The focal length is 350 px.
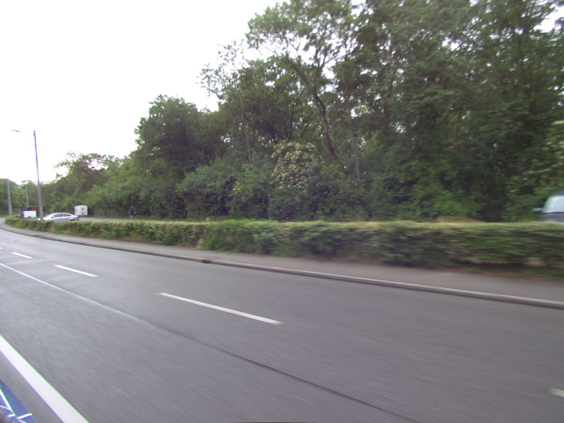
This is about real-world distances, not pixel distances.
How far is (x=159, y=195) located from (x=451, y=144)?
3692cm

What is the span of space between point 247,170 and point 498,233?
81.8ft

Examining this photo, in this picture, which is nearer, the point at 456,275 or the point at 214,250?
the point at 456,275

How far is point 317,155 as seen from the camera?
90.3 ft

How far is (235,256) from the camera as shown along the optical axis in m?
11.4

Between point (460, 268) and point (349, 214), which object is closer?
point (460, 268)

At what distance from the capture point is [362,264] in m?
8.87

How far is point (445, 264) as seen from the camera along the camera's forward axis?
781 centimetres

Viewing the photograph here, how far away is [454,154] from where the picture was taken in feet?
72.3

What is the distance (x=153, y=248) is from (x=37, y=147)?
2588 centimetres

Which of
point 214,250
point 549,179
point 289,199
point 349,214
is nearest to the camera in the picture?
point 214,250

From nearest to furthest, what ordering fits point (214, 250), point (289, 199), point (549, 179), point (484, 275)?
1. point (484, 275)
2. point (214, 250)
3. point (549, 179)
4. point (289, 199)

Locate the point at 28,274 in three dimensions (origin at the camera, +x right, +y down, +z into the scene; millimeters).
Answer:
(-6627, 1602, 9076)

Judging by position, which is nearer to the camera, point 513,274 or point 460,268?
point 513,274

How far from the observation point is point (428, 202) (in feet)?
68.8

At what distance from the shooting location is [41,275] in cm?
898

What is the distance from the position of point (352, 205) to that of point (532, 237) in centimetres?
1760

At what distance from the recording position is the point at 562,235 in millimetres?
6394

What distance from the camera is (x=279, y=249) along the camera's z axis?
35.7 ft

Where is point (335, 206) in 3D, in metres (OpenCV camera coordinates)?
(3.66, -0.31, 24.42)

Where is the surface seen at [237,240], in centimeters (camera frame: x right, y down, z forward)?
(-153, 97, 1204)

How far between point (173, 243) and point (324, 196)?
13.0m

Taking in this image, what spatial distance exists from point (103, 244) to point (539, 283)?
56.6ft
